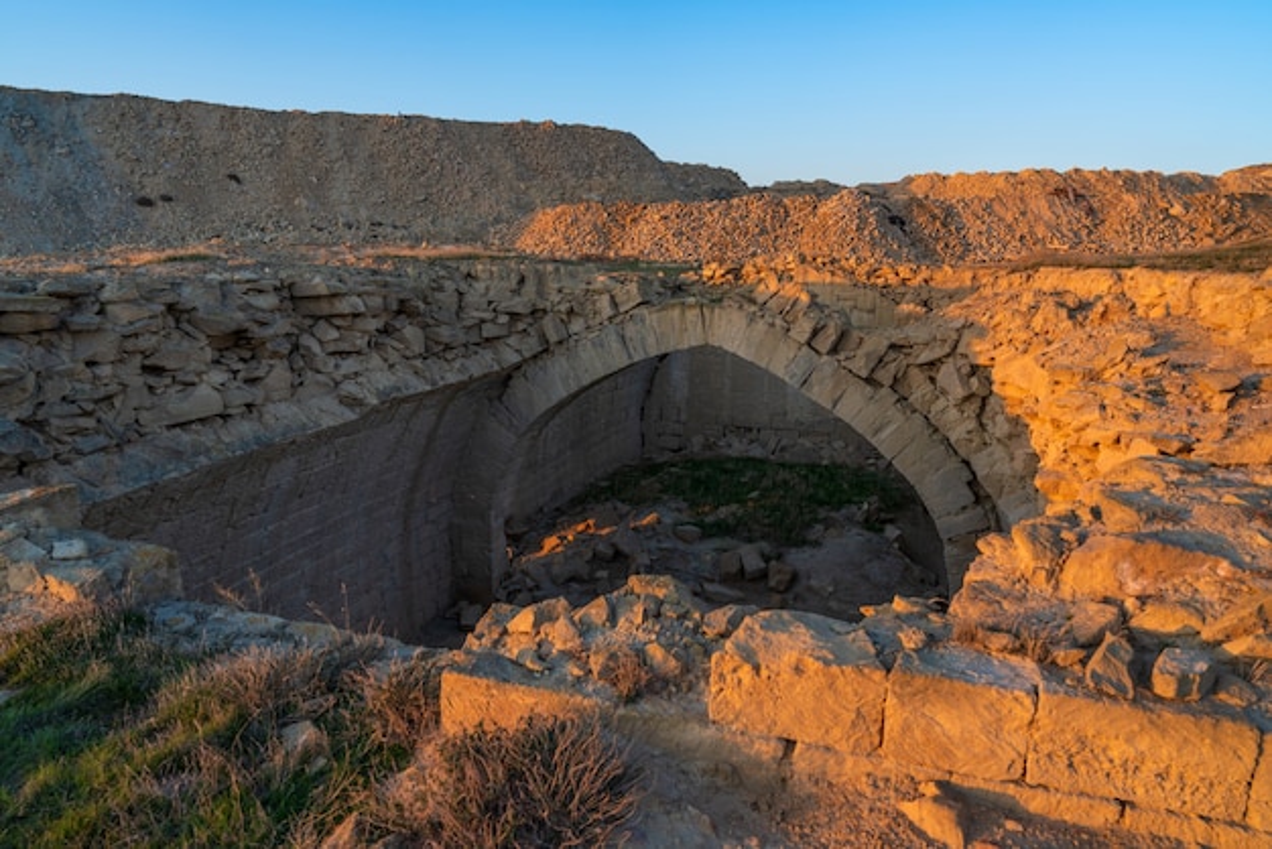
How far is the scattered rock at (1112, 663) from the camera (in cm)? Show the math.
Opposite edges: (1109, 633), (1110, 696)
True size ≈ 17.4 cm
Size in pixels = √((1110 - 1109)² + (696 - 633)²) = 63 px
Focal length ≈ 840 px
Depth = focal length × true size / size in pixels = 840 × 17.4 / 63 = 232.0 cm
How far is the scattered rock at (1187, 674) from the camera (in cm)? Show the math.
Opposite edges: (1150, 674), (1216, 674)
True size ≈ 18.0 cm
Size in pixels = 1216 - 1150 = 66 px
Depth = focal length × true size / size in pixels = 840 × 18.0 / 66 = 229.1 cm
